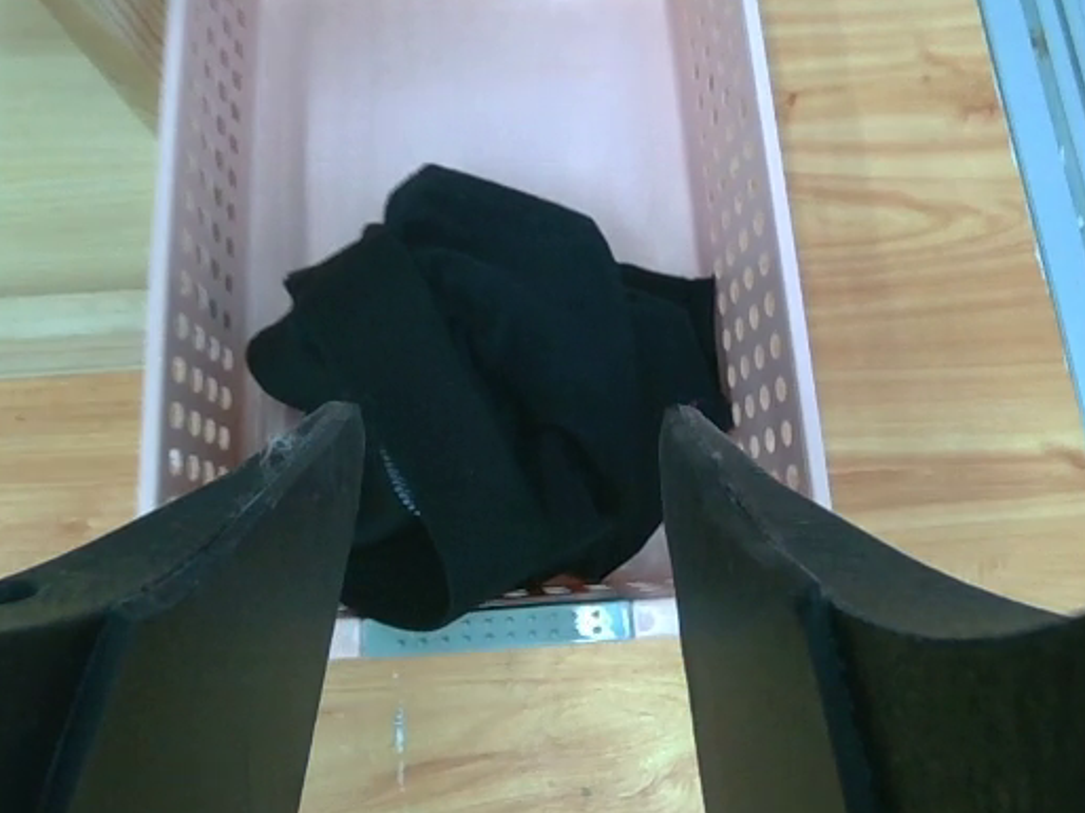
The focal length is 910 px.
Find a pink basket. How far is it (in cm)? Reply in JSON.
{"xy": [514, 41], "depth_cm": 41.3}
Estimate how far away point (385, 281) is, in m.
0.275
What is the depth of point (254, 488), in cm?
10.5
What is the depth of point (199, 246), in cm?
31.6
